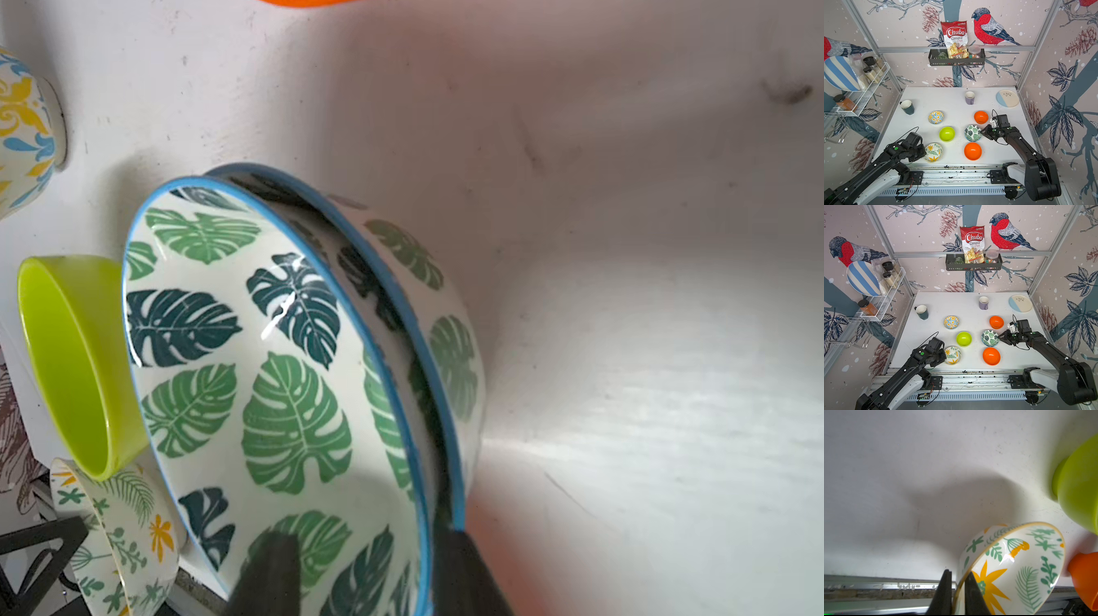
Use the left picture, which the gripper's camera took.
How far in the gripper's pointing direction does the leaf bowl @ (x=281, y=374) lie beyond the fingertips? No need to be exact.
About 9cm.
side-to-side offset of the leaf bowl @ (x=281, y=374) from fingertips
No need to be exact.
Left by 3cm.
